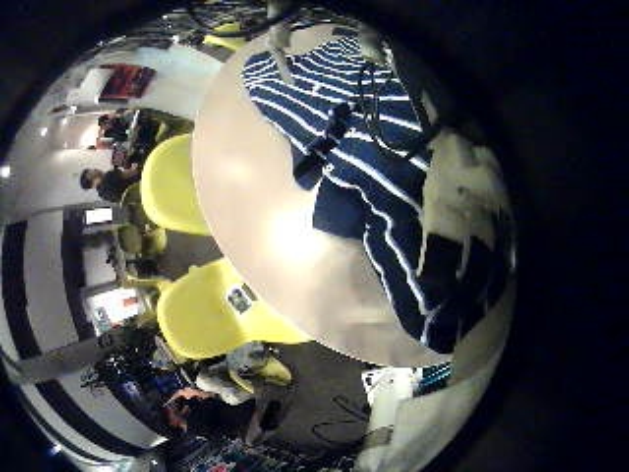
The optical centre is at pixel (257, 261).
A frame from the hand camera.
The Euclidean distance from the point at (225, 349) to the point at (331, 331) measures 65.3 cm.
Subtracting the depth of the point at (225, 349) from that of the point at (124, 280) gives 151.5 cm.
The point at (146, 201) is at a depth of 40.2 cm.
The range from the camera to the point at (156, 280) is 135.9 cm.
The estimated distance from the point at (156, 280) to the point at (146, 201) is 123.6 cm.
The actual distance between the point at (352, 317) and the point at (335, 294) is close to 4.4 cm.
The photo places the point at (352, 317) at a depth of 17.8 cm.
